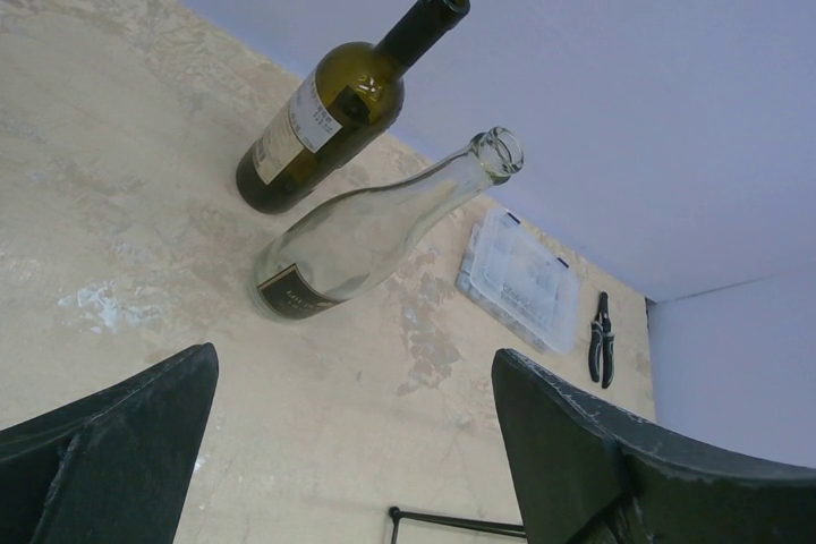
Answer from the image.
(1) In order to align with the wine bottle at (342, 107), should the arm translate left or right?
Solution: Left
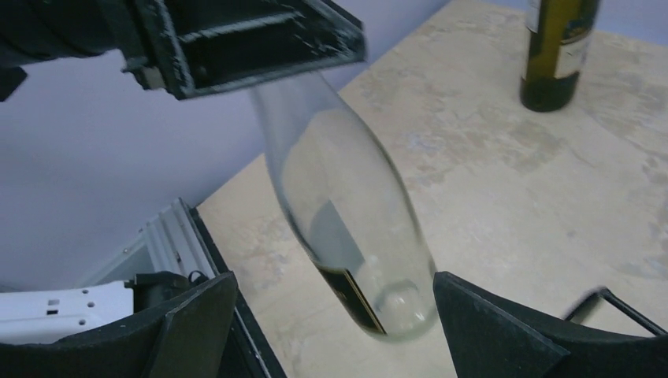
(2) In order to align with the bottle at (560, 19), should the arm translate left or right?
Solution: Right
